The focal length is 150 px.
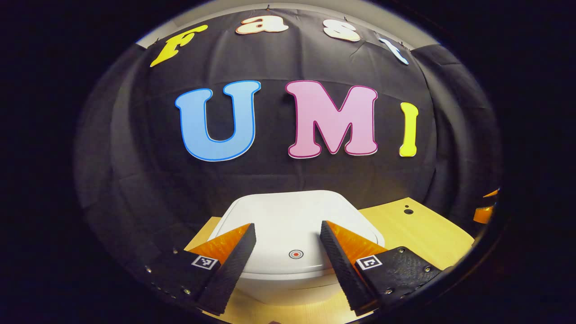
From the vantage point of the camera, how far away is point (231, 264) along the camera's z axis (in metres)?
0.071

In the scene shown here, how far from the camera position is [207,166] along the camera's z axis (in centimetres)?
49.5

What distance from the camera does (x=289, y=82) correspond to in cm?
41.8

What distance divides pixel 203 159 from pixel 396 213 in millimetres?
903

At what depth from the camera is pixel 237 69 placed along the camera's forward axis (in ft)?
1.254

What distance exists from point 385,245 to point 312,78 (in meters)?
0.738

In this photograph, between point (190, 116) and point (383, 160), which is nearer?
point (190, 116)

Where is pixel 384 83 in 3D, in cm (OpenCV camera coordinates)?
(40.9, -40.9, 41.4)

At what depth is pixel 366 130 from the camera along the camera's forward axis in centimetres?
48.2

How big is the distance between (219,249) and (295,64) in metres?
0.593

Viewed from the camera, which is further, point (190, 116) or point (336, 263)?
point (190, 116)

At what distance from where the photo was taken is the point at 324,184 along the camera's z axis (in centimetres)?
56.1

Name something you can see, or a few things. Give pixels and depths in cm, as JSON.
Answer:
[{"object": "small red-ringed button", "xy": [295, 254], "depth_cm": 12.4}]

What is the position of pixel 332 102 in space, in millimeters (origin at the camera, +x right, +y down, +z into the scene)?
(154, -262, 447)

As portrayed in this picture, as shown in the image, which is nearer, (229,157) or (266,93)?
(266,93)

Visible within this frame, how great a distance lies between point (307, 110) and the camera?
1.486 feet

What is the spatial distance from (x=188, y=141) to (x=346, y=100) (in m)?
0.613

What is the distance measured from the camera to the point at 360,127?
0.479 metres
